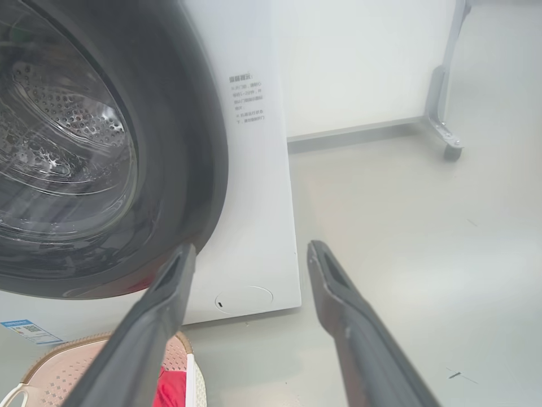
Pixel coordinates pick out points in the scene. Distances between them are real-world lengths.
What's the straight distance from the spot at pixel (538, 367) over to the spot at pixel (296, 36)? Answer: about 88.7 centimetres
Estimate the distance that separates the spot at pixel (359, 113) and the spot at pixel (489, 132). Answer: about 42.8 centimetres
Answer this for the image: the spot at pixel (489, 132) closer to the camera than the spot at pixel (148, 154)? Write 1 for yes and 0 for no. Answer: 0
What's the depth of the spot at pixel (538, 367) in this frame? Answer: about 45.2 centimetres
